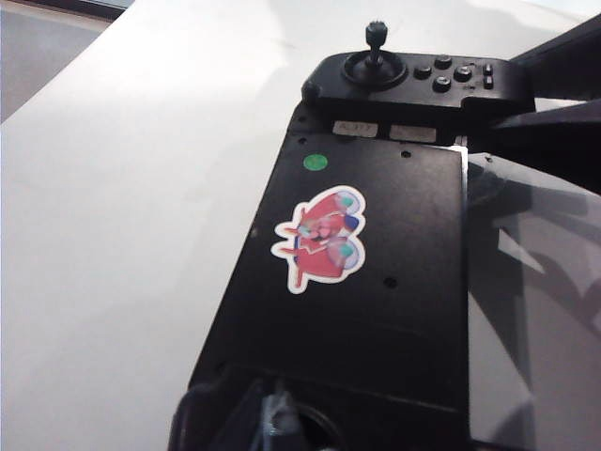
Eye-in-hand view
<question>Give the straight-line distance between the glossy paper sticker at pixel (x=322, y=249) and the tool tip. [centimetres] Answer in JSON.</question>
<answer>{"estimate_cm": 6.8}</answer>
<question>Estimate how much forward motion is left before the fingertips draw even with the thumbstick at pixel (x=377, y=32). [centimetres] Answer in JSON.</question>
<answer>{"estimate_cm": 13.9}</answer>
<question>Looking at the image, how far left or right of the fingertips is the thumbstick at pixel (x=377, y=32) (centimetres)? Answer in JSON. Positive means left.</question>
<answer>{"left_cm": -3.8}</answer>
